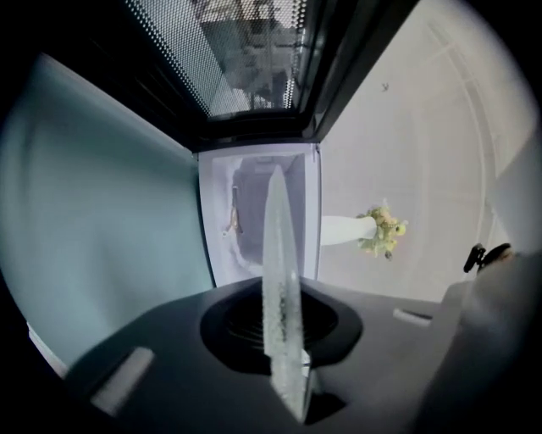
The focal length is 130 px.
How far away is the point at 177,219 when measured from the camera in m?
0.183

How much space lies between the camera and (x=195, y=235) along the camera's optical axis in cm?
23.3

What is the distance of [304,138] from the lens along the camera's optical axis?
191 mm

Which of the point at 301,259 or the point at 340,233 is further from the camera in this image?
the point at 340,233

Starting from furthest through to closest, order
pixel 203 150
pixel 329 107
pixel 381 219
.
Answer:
pixel 381 219, pixel 203 150, pixel 329 107

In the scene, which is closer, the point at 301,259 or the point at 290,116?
the point at 290,116

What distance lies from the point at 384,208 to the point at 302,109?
44.0 cm

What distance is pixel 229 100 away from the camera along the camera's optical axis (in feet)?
0.397

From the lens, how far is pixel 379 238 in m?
0.345

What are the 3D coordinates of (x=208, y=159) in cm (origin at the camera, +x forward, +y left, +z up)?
(22.7, 12.8, 11.2)

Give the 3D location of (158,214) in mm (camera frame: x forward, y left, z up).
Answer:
(143, 158, 2)

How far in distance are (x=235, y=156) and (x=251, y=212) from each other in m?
0.289

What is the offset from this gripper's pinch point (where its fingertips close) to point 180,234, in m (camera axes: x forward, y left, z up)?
(0.080, 0.165, 0.022)

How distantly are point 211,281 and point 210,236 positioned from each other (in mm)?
119

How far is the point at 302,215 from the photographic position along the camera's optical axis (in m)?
0.248

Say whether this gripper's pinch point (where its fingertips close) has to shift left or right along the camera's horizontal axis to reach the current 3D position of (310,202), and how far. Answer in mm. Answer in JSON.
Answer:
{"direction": "right", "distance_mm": 62}

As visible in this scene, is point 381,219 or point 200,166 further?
point 381,219

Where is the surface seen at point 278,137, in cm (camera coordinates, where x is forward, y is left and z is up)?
(19.0, -0.8, 12.8)

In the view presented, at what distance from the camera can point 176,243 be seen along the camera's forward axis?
0.177 meters

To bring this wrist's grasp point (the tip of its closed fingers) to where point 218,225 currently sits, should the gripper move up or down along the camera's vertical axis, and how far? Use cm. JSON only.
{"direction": "up", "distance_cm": 3.4}

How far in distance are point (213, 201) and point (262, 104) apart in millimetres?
194

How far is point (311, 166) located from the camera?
22.4 centimetres

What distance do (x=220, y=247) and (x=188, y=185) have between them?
0.143 meters

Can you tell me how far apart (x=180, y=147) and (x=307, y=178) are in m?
0.234

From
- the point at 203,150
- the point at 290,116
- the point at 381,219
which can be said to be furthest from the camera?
the point at 381,219

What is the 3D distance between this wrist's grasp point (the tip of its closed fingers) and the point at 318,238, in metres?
0.161

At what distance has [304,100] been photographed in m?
0.119
